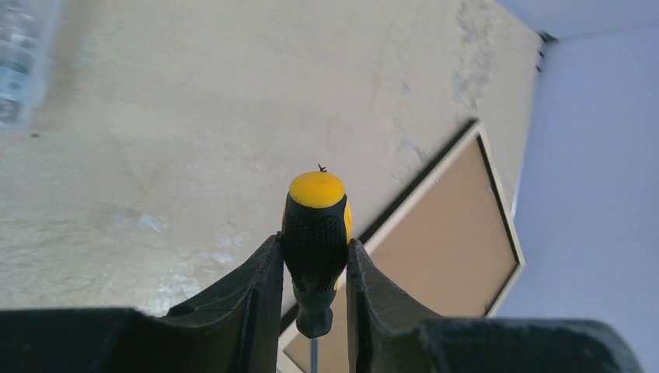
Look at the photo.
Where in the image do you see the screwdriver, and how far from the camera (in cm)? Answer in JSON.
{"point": [316, 221], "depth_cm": 12.2}
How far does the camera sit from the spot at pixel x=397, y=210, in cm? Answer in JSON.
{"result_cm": 43.1}
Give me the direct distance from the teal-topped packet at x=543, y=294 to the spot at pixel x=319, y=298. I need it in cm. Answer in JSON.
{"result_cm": null}
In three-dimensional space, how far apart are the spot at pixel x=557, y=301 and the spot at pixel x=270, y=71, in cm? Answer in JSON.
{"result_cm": 65.8}
